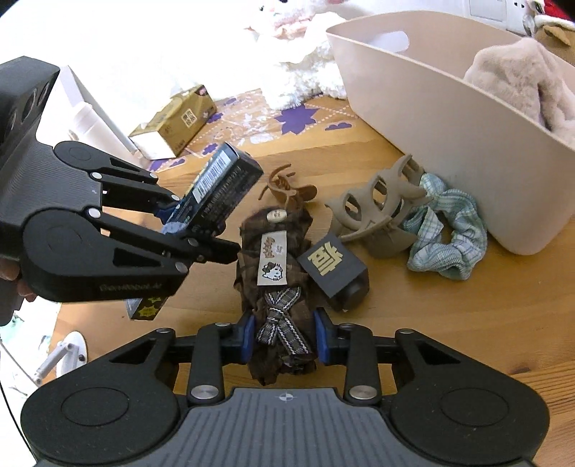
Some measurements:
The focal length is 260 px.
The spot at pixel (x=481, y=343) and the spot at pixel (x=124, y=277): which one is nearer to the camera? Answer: The spot at pixel (x=124, y=277)
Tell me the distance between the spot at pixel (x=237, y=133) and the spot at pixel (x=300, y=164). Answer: Approx. 14.4 centimeters
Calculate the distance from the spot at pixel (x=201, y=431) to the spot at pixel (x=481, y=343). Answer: Approx. 18.2 centimeters
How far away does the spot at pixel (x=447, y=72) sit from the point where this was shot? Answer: Approx. 26.8 centimeters
